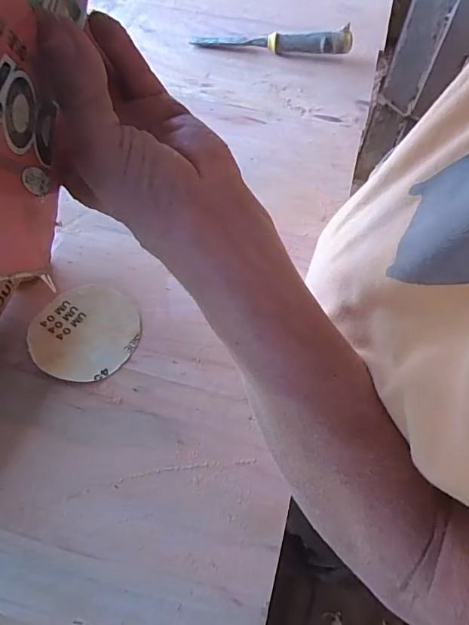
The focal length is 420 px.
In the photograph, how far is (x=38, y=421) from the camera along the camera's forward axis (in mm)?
386

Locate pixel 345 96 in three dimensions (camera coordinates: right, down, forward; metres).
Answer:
(0.164, -0.319, 0.621)

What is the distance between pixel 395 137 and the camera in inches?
59.32

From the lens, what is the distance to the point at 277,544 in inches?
13.27

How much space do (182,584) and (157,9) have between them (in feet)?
2.811

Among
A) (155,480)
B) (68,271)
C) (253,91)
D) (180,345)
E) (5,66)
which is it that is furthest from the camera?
(253,91)

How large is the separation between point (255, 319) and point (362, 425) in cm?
8.2

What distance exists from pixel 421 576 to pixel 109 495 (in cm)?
24.7

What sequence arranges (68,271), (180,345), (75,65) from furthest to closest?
(68,271) → (180,345) → (75,65)

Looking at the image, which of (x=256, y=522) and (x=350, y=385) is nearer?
(x=350, y=385)

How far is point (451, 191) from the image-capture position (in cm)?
20.9

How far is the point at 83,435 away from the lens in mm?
381

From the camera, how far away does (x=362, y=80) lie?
2.113 ft

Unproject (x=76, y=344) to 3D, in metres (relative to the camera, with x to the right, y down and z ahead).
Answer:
(-0.158, 0.032, 0.422)

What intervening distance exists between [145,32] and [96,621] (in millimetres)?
808

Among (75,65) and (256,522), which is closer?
(75,65)

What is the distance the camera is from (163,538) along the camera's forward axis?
0.337 meters

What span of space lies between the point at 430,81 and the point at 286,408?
1.501 meters

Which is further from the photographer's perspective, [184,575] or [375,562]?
[184,575]

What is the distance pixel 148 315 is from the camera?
0.441 meters

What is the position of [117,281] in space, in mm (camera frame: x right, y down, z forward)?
(-128, -34, 460)

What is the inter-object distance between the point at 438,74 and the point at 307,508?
1509 mm

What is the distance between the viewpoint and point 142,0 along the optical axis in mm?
758
